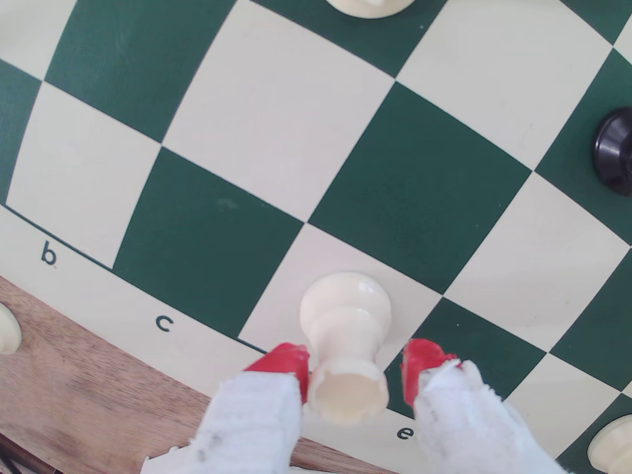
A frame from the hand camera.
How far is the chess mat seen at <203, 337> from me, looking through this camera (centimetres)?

12.5

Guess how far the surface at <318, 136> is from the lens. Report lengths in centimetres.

10.4

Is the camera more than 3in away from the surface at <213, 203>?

Yes.

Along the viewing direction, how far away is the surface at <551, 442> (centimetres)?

13.8

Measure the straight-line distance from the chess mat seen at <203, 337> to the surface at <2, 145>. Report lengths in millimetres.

70

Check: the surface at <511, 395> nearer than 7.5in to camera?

Yes.

